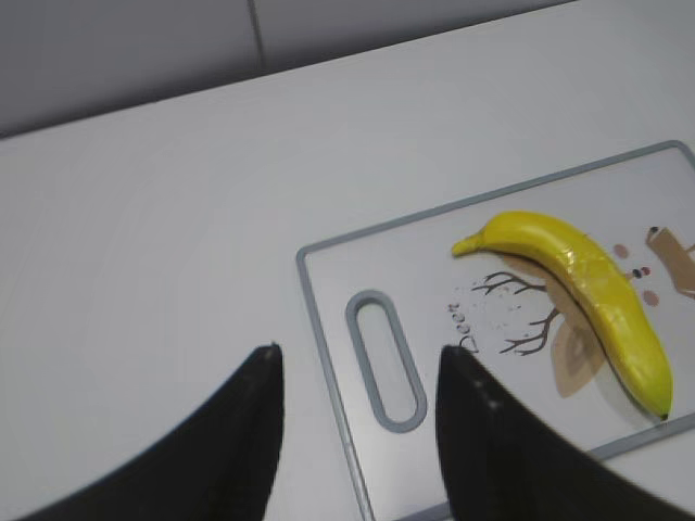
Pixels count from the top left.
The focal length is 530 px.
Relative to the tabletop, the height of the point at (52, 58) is 7.3 cm.
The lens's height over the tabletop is 40.3 cm.
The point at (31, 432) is 0.0 cm above the tabletop.
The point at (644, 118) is 0.0 cm above the tabletop.
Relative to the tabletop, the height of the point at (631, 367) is 3.1 cm.
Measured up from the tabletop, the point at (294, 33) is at 3.2 cm.
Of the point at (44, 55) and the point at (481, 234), the point at (481, 234) is lower.
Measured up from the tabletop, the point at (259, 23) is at 5.4 cm.
